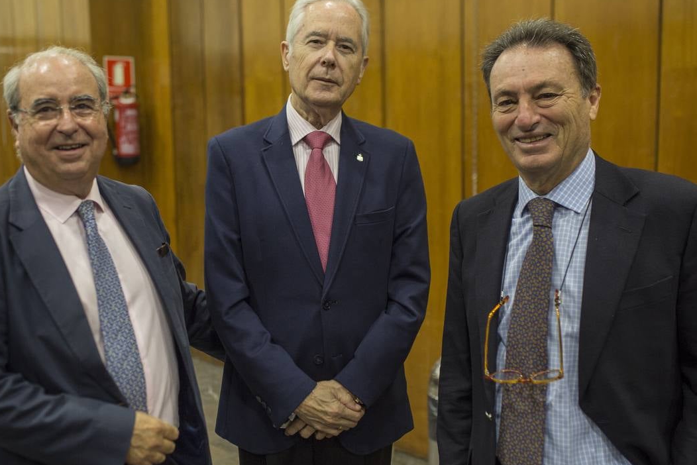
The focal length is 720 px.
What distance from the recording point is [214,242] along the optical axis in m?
1.86

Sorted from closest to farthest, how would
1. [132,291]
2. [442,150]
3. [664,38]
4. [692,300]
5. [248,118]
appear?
[692,300] → [132,291] → [664,38] → [442,150] → [248,118]

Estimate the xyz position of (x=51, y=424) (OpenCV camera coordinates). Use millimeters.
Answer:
(-590, 382, 1410)

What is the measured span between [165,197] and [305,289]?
3.84 m

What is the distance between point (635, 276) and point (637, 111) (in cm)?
163

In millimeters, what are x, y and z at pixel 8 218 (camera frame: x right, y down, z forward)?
(-724, -29, 1519)

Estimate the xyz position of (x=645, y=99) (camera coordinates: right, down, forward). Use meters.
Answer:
(1.14, -0.51, 2.83)

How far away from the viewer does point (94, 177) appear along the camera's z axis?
1692 mm

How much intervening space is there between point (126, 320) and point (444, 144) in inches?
88.2

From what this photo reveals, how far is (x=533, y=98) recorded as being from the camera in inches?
58.9

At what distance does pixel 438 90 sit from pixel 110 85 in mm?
2891

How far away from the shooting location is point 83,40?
5557mm

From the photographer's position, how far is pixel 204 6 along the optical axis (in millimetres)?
4935

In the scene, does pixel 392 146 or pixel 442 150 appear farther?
pixel 442 150

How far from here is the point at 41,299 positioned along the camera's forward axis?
148 cm

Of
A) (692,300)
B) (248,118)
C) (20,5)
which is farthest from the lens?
(20,5)

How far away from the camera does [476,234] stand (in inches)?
65.8

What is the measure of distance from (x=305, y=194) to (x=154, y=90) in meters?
3.92

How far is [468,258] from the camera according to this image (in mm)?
1669

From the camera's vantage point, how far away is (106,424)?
4.79 feet

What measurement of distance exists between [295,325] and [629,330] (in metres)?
0.80

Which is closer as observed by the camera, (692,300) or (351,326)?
(692,300)

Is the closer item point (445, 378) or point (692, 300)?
point (692, 300)
